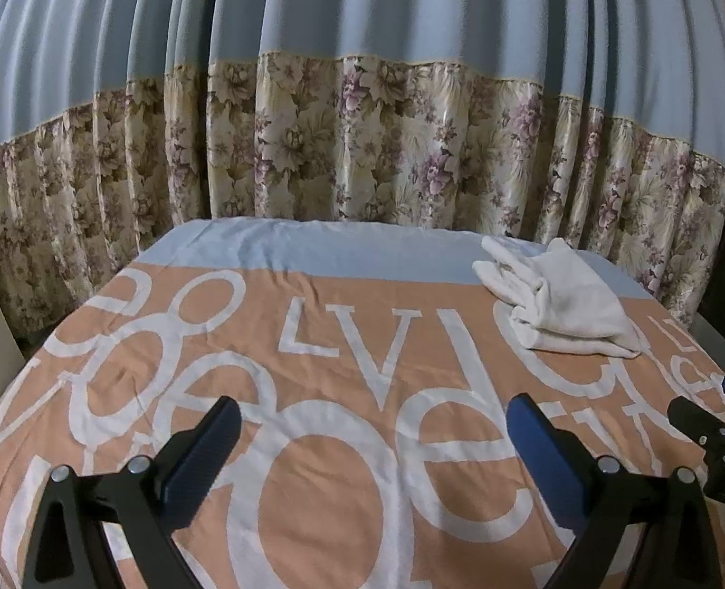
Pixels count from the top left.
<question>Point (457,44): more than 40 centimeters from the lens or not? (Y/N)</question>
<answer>Y</answer>
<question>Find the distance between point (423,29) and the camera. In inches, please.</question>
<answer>24.2 inches</answer>
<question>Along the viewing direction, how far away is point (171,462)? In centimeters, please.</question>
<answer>6.4 centimeters</answer>
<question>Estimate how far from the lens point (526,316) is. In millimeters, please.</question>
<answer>363 millimeters</answer>
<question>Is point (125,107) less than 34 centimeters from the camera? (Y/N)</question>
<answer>N</answer>
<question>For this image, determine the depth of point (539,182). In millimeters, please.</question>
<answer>774 millimeters</answer>
